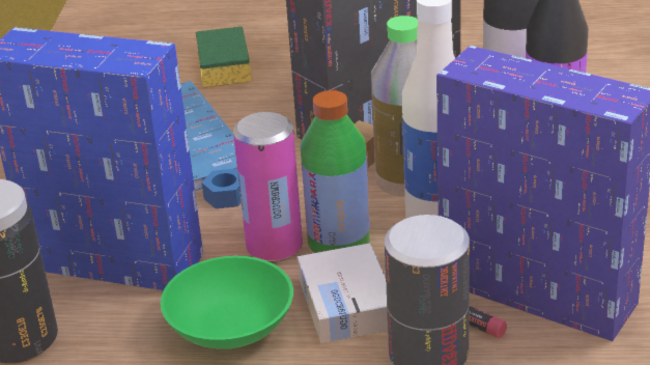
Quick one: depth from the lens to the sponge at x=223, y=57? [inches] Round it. I'd say 57 inches.
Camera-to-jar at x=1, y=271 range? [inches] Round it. Maybe 40 inches.
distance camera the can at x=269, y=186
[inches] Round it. Maybe 44 inches.
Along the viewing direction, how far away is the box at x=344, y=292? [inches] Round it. 43 inches.
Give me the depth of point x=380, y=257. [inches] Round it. The depth is 46 inches.
